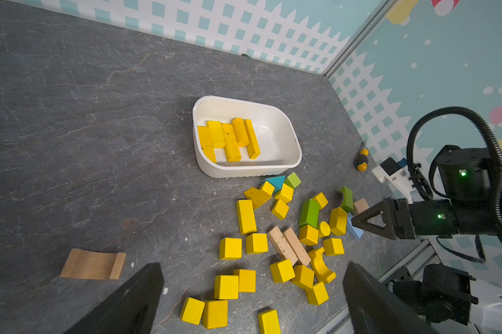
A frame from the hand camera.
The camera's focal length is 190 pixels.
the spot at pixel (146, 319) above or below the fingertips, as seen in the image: below
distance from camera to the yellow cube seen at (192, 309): 264 mm
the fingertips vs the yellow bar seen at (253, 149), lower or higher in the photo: lower
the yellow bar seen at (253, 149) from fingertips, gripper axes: 7 mm right / 78 mm down / 350 mm forward
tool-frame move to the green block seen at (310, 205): 139 mm right / 187 mm down / 296 mm forward
